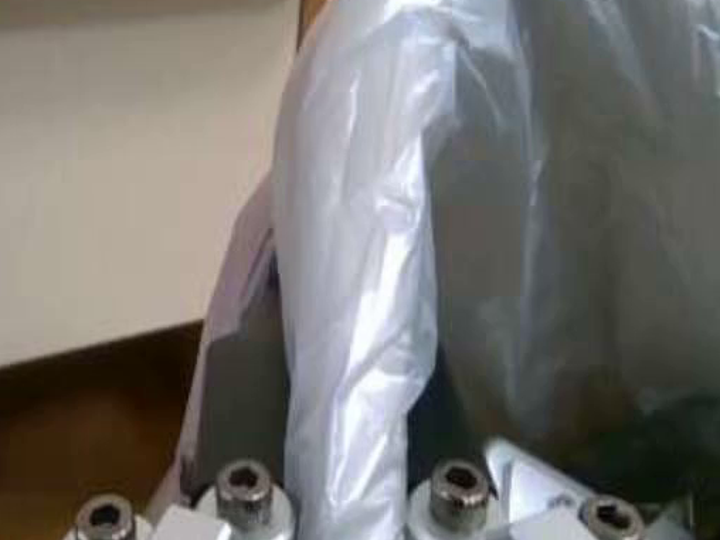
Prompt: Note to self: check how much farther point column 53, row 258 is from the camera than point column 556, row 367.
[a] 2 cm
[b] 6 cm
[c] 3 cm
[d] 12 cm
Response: [d] 12 cm

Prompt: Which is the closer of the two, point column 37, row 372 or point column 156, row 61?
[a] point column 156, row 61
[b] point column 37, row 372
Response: [a] point column 156, row 61

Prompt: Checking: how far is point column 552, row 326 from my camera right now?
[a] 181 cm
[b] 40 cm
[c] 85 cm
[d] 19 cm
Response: [d] 19 cm

